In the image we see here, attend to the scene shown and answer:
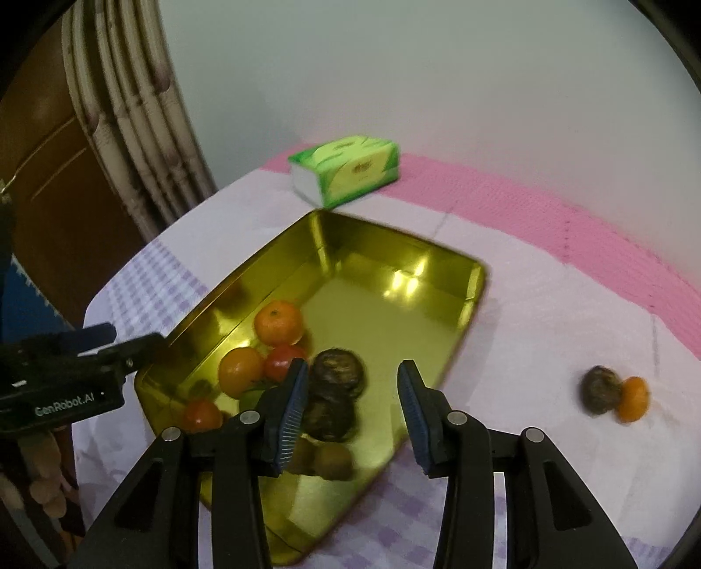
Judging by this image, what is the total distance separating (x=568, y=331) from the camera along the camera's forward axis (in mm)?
182

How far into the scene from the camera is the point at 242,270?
217mm

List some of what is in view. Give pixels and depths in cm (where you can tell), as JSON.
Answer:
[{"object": "gold metal tray", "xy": [394, 306], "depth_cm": 22.7}, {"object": "green tissue box", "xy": [345, 168], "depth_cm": 31.5}, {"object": "small orange", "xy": [632, 398]}, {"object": "dark fruit", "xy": [600, 389]}]

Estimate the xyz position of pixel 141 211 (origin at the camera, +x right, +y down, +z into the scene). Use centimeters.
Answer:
(-85.6, -35.1, 82.4)

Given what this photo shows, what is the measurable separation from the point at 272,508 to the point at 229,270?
0.807ft

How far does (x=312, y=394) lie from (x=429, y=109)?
1.426 ft

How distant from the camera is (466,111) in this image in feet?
1.02

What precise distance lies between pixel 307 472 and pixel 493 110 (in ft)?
1.54

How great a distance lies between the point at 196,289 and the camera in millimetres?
276

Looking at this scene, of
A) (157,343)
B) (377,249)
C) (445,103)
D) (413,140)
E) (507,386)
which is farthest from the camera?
(413,140)

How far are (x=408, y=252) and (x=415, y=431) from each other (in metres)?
0.17

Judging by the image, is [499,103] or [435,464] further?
[499,103]

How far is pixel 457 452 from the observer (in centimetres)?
6.3

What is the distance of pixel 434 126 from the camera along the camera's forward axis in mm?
364

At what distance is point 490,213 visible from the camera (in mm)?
298

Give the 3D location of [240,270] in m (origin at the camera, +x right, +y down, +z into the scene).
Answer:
(-0.093, -0.022, 0.215)

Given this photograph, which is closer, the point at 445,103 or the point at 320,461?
the point at 320,461

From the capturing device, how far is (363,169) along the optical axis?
1.085ft
